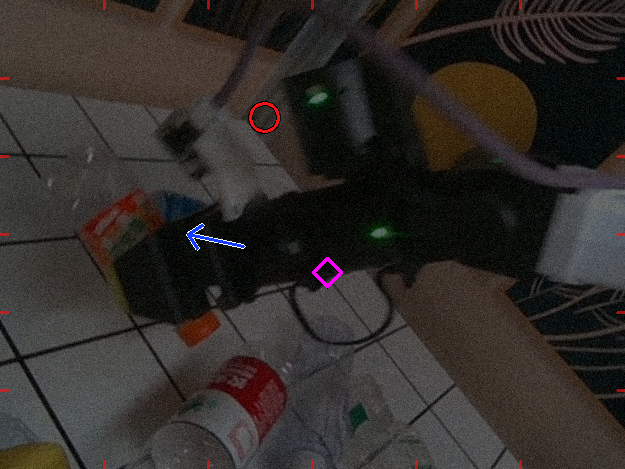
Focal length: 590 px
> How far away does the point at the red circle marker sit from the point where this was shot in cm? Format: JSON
{"estimate_cm": 92.8}
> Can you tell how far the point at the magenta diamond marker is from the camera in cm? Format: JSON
{"estimate_cm": 36.0}
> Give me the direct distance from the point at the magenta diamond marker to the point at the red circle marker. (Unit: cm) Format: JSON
{"estimate_cm": 61.0}
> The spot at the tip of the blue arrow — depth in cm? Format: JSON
{"estimate_cm": 35.0}
